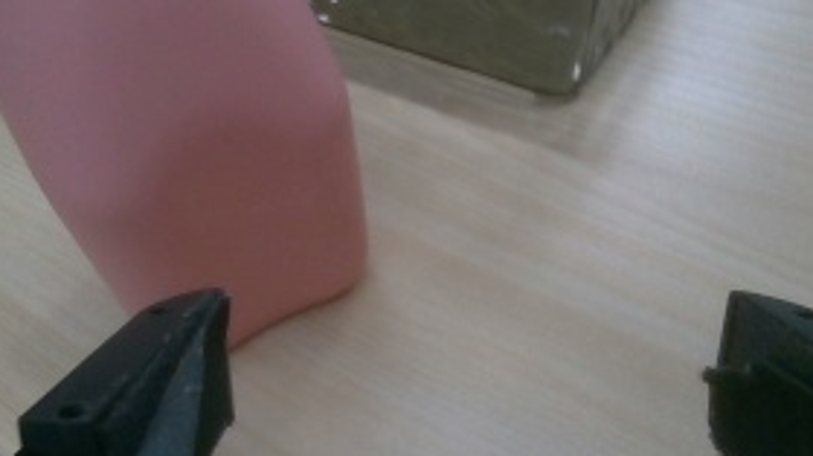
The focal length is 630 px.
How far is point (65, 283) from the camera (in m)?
0.194
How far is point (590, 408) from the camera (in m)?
0.158
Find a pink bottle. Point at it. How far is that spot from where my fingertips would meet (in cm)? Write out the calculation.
Where the fingertips would meet: pixel (461, 315), depth ≈ 11.2 cm
Pink bottle: pixel (161, 68), depth ≈ 11.5 cm
Ahead = object depth − fingertip depth = 11.5 − 11.2 = 0.3 cm
Right of the fingertips ≈ -5.4 cm
Down from the fingertips ≈ -4.5 cm
Distance = √(ahead² + right² + down²) = √(0.3² + (-5.4)² + (-4.5)²) = 7.0 cm
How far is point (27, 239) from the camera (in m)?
0.206
